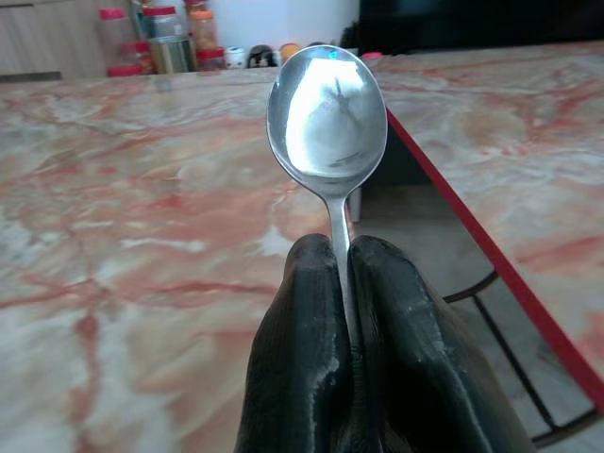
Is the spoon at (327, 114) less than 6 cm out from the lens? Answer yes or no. no
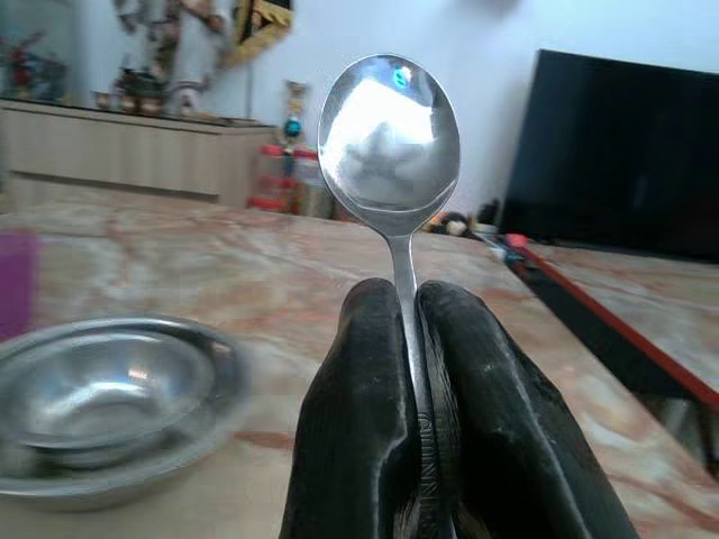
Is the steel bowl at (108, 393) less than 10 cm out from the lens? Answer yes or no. no
